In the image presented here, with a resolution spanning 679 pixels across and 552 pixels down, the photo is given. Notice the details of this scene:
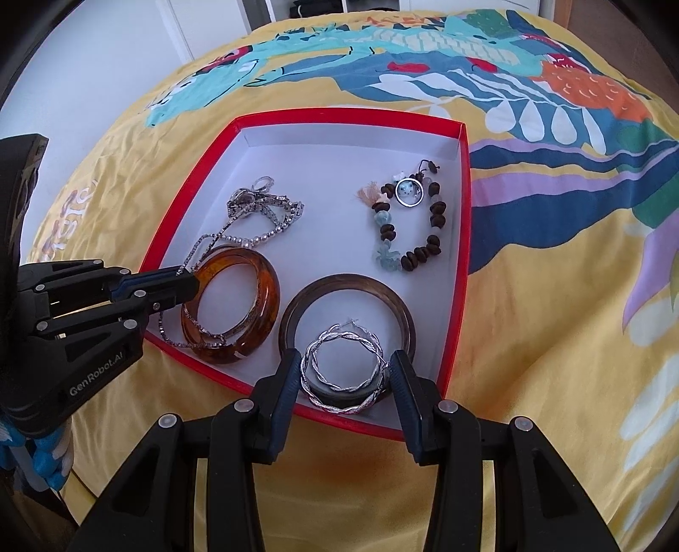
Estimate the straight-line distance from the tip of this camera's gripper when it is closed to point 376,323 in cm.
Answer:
2.9

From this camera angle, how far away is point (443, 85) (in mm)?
223

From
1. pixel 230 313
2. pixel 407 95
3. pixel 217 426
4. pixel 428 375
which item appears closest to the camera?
pixel 217 426

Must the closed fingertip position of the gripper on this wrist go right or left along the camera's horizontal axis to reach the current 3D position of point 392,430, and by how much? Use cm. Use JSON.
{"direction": "right", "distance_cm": 1.9}

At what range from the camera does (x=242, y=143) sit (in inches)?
8.39

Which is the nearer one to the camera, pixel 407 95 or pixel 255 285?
pixel 255 285

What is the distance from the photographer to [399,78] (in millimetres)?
245

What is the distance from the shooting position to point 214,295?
16.6cm

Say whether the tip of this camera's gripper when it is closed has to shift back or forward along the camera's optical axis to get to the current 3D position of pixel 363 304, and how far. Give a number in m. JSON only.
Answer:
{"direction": "forward", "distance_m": 0.022}

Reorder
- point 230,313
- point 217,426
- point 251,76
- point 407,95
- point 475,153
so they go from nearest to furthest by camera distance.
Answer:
point 217,426, point 230,313, point 475,153, point 407,95, point 251,76

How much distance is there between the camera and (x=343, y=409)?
4.97 inches

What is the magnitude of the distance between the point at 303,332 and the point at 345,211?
0.088 meters

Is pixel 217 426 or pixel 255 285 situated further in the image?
pixel 255 285

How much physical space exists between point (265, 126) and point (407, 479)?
0.922 ft

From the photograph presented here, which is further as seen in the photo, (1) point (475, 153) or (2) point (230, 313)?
(1) point (475, 153)

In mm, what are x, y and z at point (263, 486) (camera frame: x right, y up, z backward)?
(-43, -104, -104)

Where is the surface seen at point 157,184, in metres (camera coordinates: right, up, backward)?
(-0.231, 0.129, -0.241)

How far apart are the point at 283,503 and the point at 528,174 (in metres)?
0.280

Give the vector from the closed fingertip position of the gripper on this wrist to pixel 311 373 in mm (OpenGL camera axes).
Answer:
(-20, -10, -10)

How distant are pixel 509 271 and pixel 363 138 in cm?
15.1

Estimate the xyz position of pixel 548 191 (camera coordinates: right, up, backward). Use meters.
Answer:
(0.165, 0.080, -0.153)

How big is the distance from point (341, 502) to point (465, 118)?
317mm

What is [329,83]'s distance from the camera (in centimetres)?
25.6

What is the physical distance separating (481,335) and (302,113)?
21.1 centimetres

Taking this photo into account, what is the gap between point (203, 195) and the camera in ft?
0.624

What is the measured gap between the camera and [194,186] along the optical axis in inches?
7.00

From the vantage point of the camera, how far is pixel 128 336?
0.083 m
